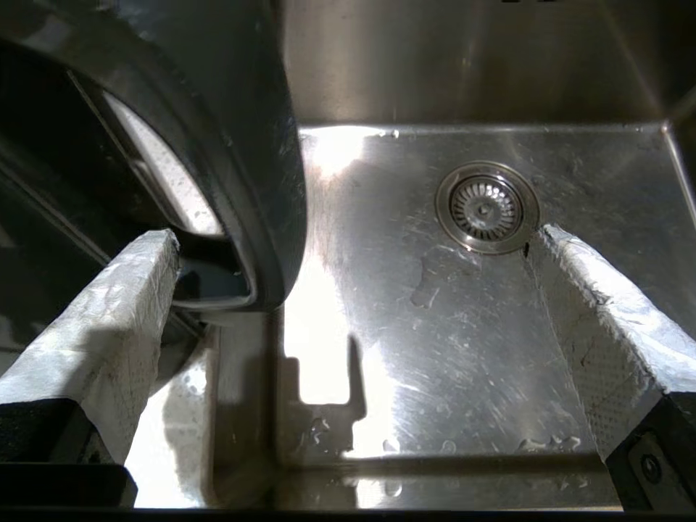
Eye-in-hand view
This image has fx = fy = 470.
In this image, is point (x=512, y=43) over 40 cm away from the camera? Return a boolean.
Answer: true
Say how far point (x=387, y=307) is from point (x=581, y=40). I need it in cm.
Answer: 32.0 cm
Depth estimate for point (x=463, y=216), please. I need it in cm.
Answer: 54.4 cm
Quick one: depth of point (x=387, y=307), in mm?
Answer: 501 mm
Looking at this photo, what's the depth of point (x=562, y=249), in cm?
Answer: 11.2 cm
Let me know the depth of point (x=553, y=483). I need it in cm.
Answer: 44.7 cm
